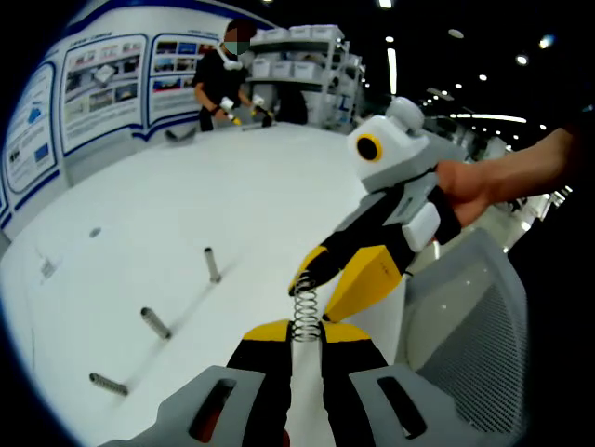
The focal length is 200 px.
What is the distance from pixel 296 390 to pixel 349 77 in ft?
11.758

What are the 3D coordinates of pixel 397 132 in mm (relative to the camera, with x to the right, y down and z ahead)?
(80, -78, 135)

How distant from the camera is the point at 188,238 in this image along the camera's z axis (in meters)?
0.311

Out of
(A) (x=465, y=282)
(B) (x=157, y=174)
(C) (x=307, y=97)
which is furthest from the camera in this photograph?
(C) (x=307, y=97)

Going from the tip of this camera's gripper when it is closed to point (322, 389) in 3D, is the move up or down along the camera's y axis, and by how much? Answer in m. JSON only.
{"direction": "down", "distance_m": 0.113}

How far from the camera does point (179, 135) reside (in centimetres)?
76.5

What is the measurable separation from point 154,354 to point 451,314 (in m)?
0.378

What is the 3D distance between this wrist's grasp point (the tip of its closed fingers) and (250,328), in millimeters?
128

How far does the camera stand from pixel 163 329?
0.162 m

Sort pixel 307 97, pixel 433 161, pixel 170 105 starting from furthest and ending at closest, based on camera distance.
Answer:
pixel 307 97, pixel 170 105, pixel 433 161

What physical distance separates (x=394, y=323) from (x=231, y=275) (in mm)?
243

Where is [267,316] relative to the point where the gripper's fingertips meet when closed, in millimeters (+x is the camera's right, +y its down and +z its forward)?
(-45, 51, 111)

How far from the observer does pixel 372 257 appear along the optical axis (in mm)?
108

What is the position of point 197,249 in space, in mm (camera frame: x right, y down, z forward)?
(-172, 35, 297)

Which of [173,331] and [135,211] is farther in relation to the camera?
[135,211]

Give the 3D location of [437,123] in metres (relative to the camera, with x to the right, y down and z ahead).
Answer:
(4.043, -3.085, 4.187)

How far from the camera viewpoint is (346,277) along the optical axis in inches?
4.36

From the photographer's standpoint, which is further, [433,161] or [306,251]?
[306,251]

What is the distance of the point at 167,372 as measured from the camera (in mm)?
137

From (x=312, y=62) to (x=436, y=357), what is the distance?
265.5cm

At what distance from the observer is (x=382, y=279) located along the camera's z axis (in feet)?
0.357

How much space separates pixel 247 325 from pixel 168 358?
0.110m

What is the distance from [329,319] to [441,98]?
22.138 ft

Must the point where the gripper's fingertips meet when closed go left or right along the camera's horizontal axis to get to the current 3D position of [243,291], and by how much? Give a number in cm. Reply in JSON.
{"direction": "left", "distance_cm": 8.1}

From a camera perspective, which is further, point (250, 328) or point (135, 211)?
point (135, 211)

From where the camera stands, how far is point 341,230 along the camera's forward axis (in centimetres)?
16.8

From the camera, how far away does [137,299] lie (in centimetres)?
19.5
